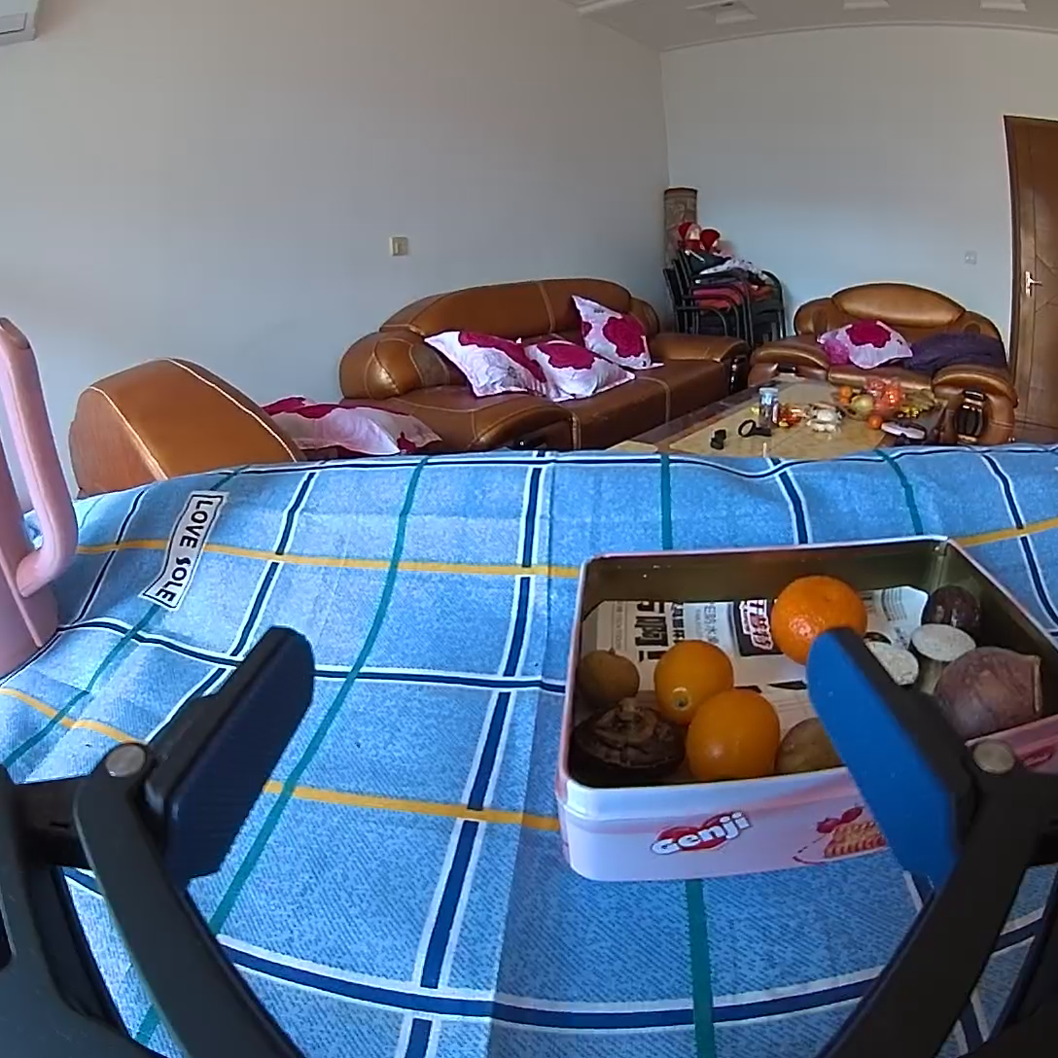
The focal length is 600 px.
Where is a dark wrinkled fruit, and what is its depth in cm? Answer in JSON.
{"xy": [951, 606], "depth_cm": 23.2}
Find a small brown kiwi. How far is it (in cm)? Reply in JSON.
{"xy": [605, 677], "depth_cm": 23.5}
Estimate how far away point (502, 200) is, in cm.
305.9
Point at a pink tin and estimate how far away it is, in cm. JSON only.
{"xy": [778, 821], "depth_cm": 14.7}
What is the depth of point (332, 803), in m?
0.192
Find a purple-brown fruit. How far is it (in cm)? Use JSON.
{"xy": [989, 689], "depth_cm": 16.1}
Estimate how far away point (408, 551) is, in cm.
34.1
